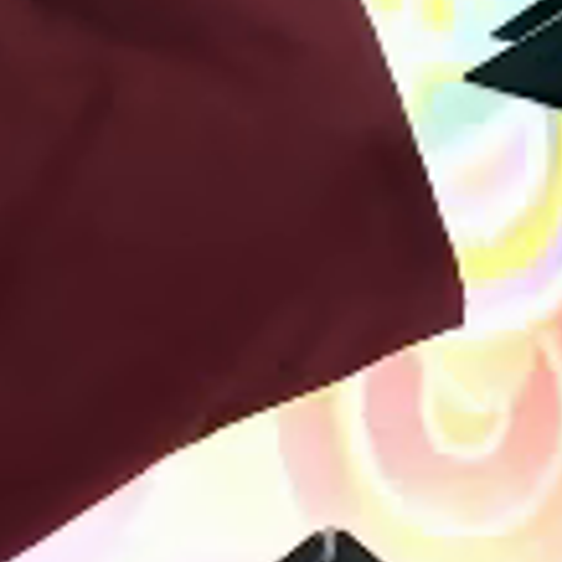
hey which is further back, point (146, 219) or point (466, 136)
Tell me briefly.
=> Point (466, 136), by depth.
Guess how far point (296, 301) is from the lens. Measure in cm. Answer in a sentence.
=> The depth is 47.6 centimeters.
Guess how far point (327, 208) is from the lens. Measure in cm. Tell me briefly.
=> About 47.9 centimeters.
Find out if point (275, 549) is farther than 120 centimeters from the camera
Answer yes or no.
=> No
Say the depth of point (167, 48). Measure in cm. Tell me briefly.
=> 45.5 centimeters from the camera.
